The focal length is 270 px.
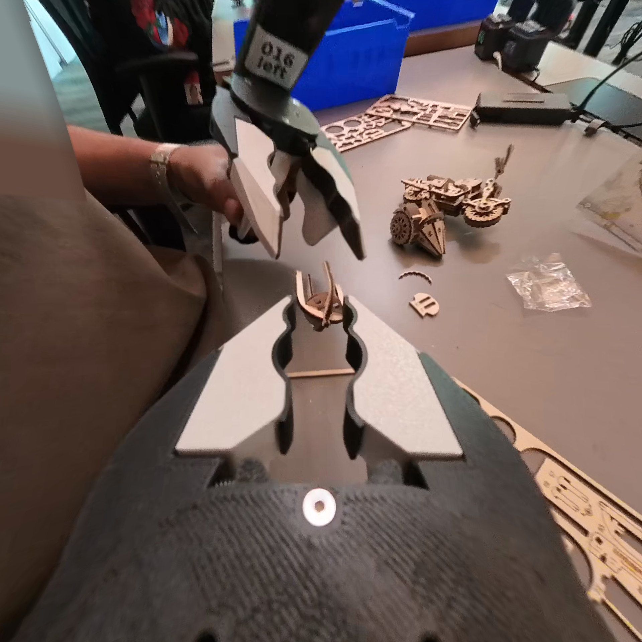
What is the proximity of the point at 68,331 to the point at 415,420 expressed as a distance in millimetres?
185

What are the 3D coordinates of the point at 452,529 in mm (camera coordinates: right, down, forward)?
(23, 37, 47)

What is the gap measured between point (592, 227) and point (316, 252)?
1.009 feet

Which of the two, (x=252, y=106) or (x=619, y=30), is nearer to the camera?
(x=252, y=106)

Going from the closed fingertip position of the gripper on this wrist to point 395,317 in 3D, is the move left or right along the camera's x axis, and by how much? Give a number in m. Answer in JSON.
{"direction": "right", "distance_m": 0.071}

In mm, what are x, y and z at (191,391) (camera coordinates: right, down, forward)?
(-38, 20, 78)

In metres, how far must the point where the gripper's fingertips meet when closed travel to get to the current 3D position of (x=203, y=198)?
0.190

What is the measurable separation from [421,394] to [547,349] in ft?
0.730

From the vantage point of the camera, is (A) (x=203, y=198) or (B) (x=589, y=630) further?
(A) (x=203, y=198)

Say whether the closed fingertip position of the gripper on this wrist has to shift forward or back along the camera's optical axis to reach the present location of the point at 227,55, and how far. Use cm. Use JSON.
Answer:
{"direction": "forward", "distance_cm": 49.8}

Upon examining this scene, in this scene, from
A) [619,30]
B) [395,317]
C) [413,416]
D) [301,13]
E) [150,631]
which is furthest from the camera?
[619,30]

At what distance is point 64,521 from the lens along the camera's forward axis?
121mm

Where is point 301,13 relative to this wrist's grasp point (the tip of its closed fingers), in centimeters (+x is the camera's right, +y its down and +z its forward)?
(-1.3, -18.2, 1.9)

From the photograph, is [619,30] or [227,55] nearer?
[227,55]

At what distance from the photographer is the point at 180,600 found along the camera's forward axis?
0.040 metres

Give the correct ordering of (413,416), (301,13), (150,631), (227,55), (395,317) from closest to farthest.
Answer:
(150,631), (413,416), (301,13), (395,317), (227,55)

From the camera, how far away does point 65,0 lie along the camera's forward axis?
2.440 ft

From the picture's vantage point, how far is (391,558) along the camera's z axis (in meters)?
0.044

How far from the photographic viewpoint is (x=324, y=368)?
0.236 metres

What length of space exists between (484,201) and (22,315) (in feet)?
1.219

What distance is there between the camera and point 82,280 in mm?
170

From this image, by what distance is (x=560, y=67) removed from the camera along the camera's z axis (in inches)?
20.91

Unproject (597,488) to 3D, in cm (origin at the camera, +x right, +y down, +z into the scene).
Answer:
(17.8, 10.8, 17.4)

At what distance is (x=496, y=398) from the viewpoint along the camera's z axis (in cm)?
21.1

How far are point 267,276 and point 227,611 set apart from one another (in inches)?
11.05

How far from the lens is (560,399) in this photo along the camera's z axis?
0.206 metres

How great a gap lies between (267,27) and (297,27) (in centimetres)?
2.0
